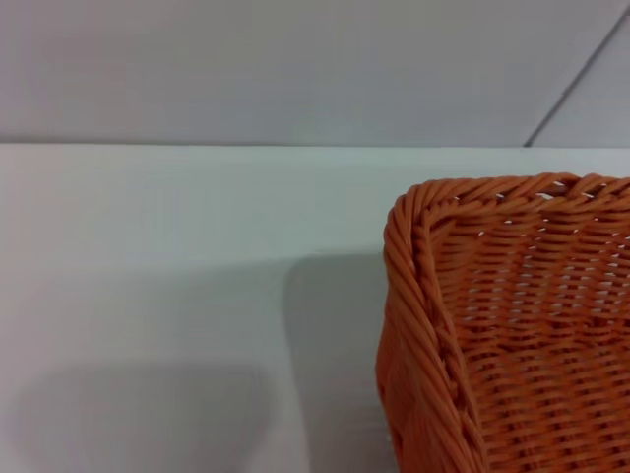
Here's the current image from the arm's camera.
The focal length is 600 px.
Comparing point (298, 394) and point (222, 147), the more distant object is point (222, 147).
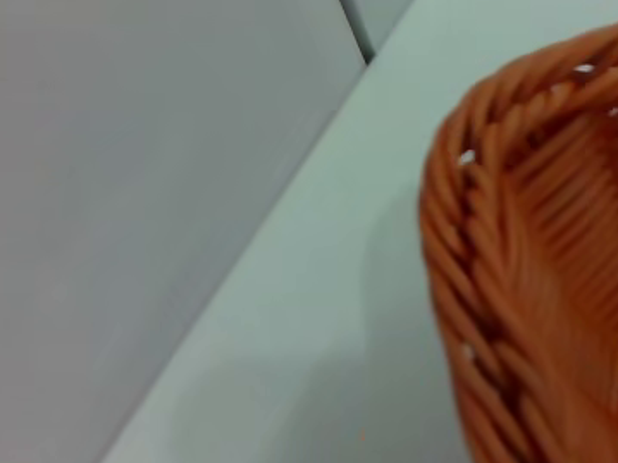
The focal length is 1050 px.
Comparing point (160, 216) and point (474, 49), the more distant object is point (474, 49).
